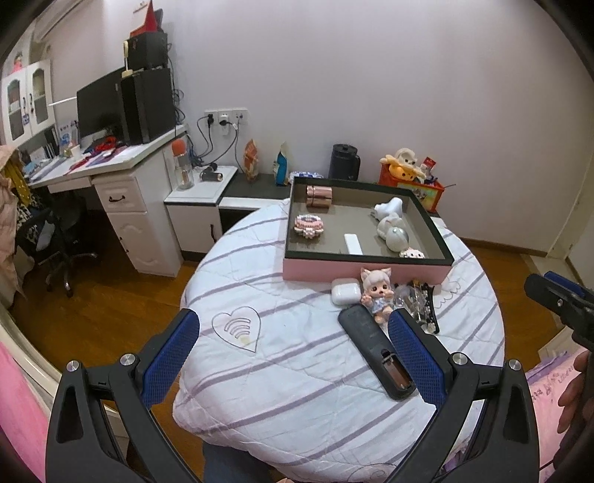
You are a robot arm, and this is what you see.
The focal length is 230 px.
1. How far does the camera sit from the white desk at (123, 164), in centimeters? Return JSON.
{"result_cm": 71.3}
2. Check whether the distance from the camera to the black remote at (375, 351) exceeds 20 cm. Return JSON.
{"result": true}
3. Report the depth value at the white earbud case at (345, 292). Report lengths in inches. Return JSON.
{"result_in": 12.4}
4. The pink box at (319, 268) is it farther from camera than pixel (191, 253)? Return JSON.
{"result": false}
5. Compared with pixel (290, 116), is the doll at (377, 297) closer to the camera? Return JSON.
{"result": true}
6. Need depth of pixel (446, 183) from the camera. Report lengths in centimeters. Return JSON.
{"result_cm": 121.2}
